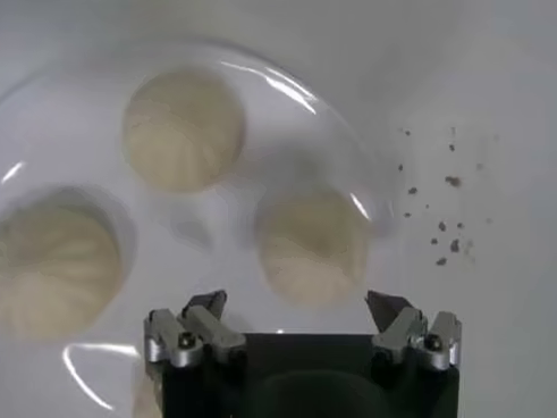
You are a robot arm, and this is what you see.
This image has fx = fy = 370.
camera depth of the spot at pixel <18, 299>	9.5 inches
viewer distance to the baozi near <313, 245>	11.2 inches
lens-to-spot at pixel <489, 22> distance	13.1 inches
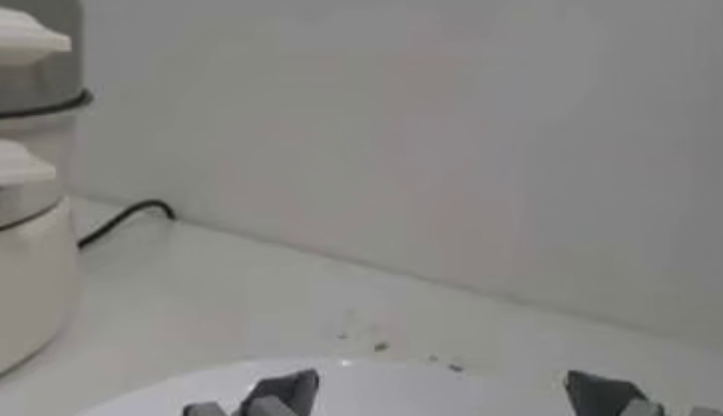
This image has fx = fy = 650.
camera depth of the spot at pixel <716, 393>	17.6 inches
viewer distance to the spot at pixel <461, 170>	22.5 inches
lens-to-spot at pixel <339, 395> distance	14.5 inches
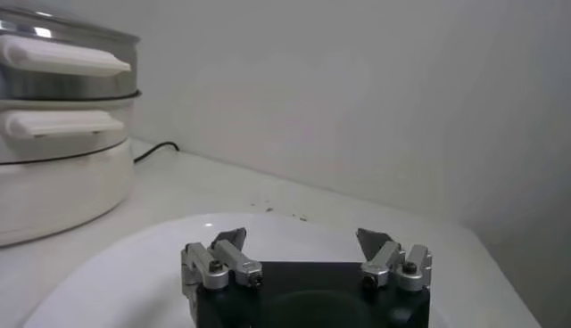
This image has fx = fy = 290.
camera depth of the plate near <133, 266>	10.5 inches
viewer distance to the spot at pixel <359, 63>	20.3 inches
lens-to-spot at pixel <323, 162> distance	22.8 inches
